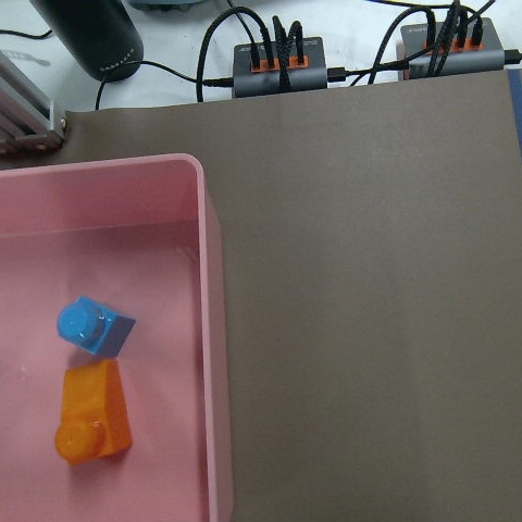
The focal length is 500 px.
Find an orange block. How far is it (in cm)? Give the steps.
Location: (92, 430)
Opposite edges: (61, 417), (124, 404)
Apparent size = sqrt((124 - 61)^2 + (417 - 404)^2) = 64 px
Real size ≈ 4.4 cm
Distance from the camera = focal length * real size / apparent size = 500 * 4.4 / 64 = 34.4 cm
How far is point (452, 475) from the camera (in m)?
0.35
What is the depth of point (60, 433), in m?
0.32
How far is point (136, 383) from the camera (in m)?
0.38
